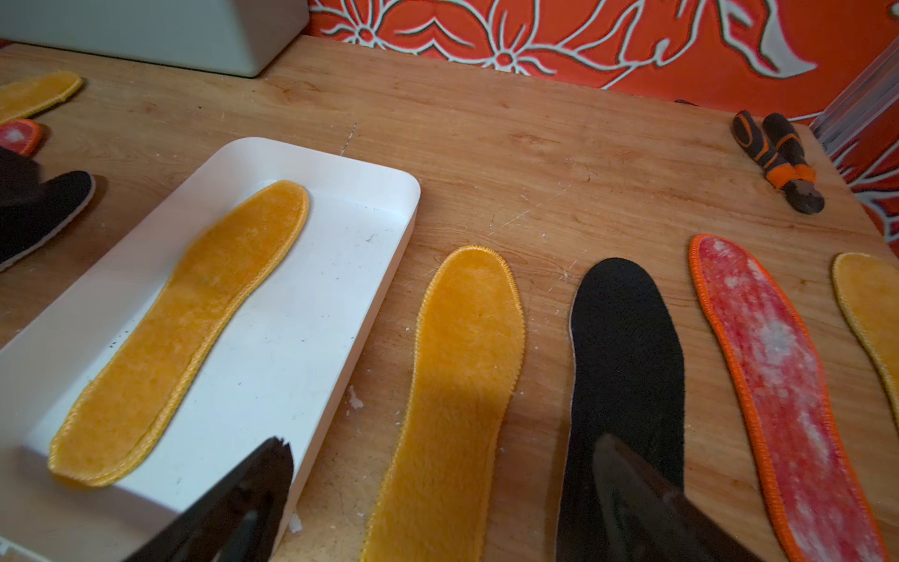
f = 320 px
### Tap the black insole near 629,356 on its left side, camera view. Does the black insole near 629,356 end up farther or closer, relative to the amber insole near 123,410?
farther

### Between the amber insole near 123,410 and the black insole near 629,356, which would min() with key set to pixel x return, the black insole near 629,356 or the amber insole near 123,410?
the amber insole

